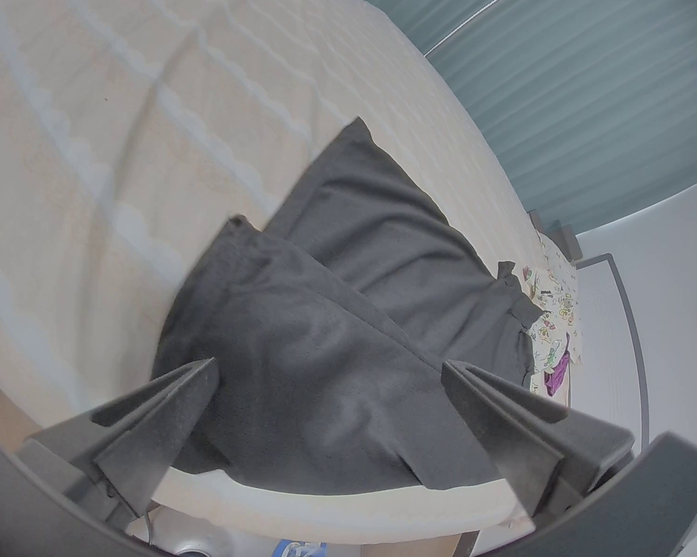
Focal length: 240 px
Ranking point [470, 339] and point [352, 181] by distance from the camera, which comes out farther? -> Point [470, 339].
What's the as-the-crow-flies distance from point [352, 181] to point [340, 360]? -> About 5.9 inches.
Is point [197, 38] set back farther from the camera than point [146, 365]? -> Yes.
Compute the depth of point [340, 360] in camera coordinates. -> About 6.0 inches.
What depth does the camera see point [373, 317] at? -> About 7.2 inches.
